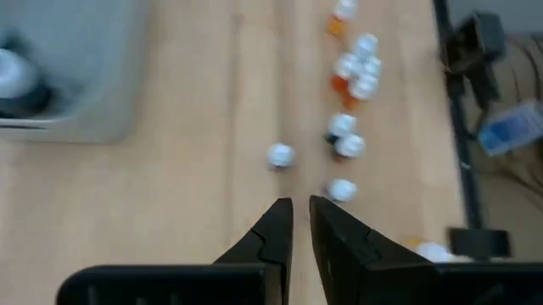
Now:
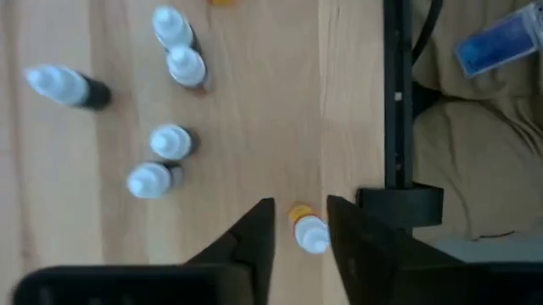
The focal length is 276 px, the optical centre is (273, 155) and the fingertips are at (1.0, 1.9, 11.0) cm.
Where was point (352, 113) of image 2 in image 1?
[439, 177]
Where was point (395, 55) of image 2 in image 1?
[459, 138]
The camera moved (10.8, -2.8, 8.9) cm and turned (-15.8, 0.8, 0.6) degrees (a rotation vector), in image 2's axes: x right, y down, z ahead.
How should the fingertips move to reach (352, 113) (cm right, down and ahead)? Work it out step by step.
Match in image 1: (439, 177)
Lens distortion: small
Corrected for the turn = (439, 177) rotated by (15.8, -0.8, -0.6) degrees = (436, 99)
Shift in x = 436 - 352 = 84 px
Pixels from centre = 436 - 273 = 163 px
Depth = (focal length × move right - pixels from centre × move ahead) / shift = (276 × 10.8 - 163 × 8.9) / 84 = (2980.8 - 1450.7) / 84 = 1530.1 / 84 = 18.2 cm
Right of the camera = (x - centre x) × depth / focal length = (352 - 273) × 18.2 / 276 = 5.2 cm
Down from the camera = (y - centre y) × depth / focal length = (113 - 155) × 18.2 / 276 = -2.8 cm
From the fingertips = (right, down, depth) - fingertips = (5.2, -2.8, 18.2) - (1.0, 1.9, 11.0) = (4.2, -4.7, 7.2) cm
Is that point where the fingertips would close? no
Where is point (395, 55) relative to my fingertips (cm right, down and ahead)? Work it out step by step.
Match in image 1: (459, 138)
Lens distortion: small
Corrected for the turn = (459, 138) rotated by (15.8, -0.8, -0.6) degrees = (463, 57)
Shift in x = 463 - 395 = 68 px
Pixels from centre = 463 - 273 = 190 px
Depth = (focal length × move right - pixels from centre × move ahead) / shift = (276 × 10.8 - 190 × 8.9) / 68 = (2980.8 - 1691) / 68 = 1289.8 / 68 = 19.0 cm
Right of the camera = (x - centre x) × depth / focal length = (395 - 273) × 19.0 / 276 = 8.4 cm
Down from the camera = (y - centre y) × depth / focal length = (55 - 155) × 19.0 / 276 = -6.9 cm
From the fingertips = (right, down, depth) - fingertips = (8.4, -6.9, 19.0) - (1.0, 1.9, 11.0) = (7.4, -8.8, 8.0) cm
Is that point where the fingertips would close? no
